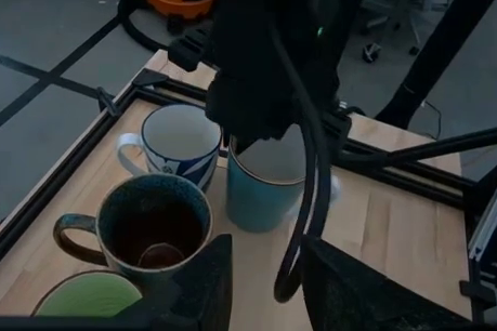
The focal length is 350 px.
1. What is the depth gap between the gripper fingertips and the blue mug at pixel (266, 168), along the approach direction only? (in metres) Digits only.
0.254
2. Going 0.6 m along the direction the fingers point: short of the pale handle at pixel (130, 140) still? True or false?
False
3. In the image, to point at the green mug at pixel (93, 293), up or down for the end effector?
down
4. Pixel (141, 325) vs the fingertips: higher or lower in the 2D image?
Lower
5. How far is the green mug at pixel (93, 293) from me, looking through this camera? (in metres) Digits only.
0.275
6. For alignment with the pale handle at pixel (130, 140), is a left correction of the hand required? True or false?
True
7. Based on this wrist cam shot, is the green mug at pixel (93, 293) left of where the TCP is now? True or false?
True
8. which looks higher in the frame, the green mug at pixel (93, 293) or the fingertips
The fingertips
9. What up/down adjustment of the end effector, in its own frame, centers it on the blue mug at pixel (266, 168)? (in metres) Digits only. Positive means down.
0.045
